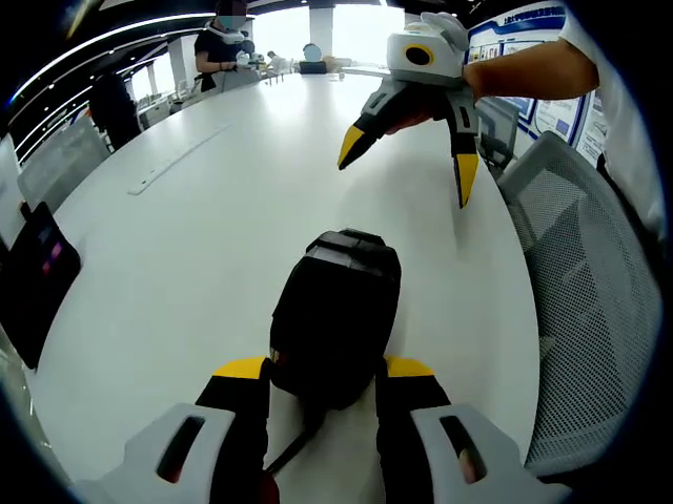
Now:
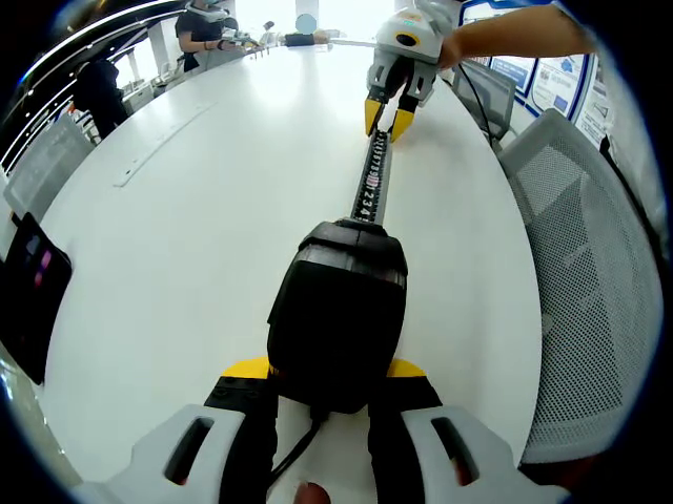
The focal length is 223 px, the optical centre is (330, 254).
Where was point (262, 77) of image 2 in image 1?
[276, 102]
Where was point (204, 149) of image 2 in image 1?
[219, 167]
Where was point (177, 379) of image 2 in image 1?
[175, 376]
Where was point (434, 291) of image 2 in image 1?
[430, 307]
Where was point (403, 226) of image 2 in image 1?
[404, 249]
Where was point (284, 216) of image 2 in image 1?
[291, 234]
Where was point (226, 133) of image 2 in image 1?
[241, 154]
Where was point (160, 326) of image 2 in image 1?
[165, 324]
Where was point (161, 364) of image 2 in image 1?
[161, 361]
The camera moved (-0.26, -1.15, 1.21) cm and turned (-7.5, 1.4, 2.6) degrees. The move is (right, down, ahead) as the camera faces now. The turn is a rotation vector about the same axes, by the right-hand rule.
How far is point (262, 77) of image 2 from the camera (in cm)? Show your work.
Same point in image 1: (276, 102)
Lens distortion: too large to triangulate
Depth by eye ≈ 48.5 cm
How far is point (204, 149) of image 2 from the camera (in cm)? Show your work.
Same point in image 1: (219, 167)
Lens distortion: too large to triangulate
Depth by eye ≈ 26.2 cm
